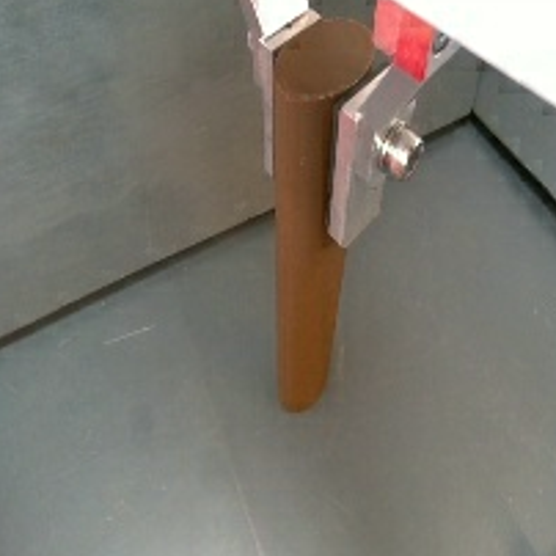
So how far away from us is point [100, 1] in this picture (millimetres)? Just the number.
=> 246
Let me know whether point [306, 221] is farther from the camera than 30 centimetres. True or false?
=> false
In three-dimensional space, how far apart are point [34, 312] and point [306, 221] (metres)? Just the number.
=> 0.189
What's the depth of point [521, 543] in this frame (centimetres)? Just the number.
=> 19.7
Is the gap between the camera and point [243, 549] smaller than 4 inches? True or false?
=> false
